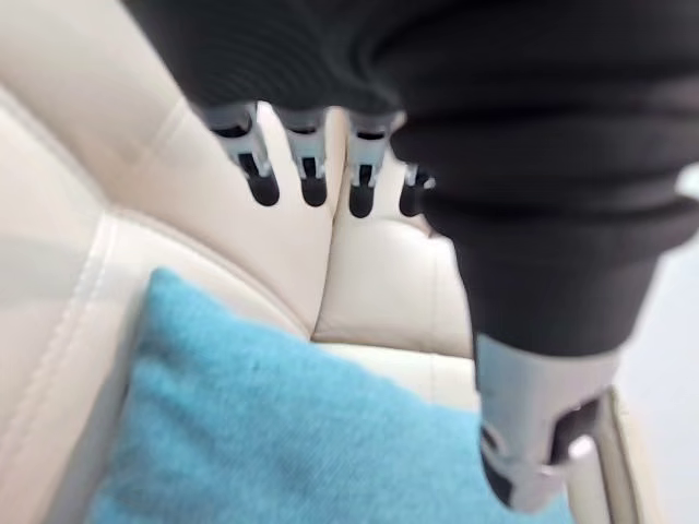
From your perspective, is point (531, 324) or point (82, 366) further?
point (82, 366)

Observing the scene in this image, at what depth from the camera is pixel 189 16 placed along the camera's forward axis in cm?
6.0

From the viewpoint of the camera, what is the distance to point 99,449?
13.6 cm

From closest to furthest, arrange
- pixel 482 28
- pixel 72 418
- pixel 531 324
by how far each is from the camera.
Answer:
pixel 482 28 < pixel 531 324 < pixel 72 418

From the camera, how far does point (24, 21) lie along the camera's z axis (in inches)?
4.55

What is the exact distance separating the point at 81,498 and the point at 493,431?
0.159 m

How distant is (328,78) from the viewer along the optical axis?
0.068m

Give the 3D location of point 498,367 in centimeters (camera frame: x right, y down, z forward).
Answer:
(2.8, 1.9, 6.4)

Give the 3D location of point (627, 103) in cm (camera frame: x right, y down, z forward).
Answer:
(3.2, -2.0, 3.9)

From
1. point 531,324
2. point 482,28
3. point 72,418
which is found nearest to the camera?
point 482,28

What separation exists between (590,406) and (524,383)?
1.4cm

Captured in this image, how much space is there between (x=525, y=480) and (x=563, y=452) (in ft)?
0.036

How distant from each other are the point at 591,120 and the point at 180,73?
0.279 feet

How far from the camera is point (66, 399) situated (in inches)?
4.86

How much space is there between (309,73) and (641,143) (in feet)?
0.193

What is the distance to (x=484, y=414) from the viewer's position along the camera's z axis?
0.236ft

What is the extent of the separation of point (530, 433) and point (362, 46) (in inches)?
3.10

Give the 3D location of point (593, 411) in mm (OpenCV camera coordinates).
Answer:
(46, 27, 64)

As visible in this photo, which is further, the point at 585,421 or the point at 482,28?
the point at 585,421

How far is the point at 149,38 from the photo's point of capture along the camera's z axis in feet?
0.225

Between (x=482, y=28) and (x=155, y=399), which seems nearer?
(x=482, y=28)

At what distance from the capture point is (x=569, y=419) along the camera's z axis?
64 millimetres

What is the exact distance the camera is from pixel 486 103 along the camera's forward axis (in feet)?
0.139
